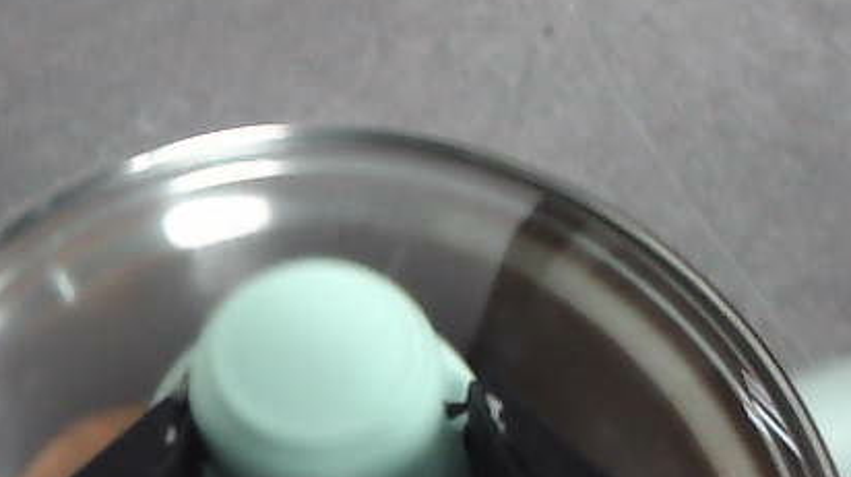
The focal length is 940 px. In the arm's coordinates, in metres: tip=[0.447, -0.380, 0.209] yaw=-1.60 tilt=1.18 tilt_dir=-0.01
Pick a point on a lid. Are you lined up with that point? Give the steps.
Lid: pixel (58, 321)
Spot straight below the gripper: (345, 412)
Gap right in the image ~ -0.055 m
Gap up in the image ~ 0.043 m
Image right, in the arm's axes = (cos(yaw), sin(yaw)) = (cos(-1.60), sin(-1.60)) = (-0.029, -1.000)
Image up, in the arm's axes = (-sin(yaw), cos(yaw)) = (1.000, -0.029)
Move = gap right * image right + gap up * image up = -0.055 * (-0.029, -1.000) + 0.043 * (1.000, -0.029) = (0.045, 0.054) m
Target = tip + move = (0.447, -0.380) + (0.045, 0.054) = (0.492, -0.326) m
Distance to move = sqrt(0.045**2 + 0.054**2) = 0.070 m
Lined up (within 0.02 m)? 0.070 >= 0.02, so no
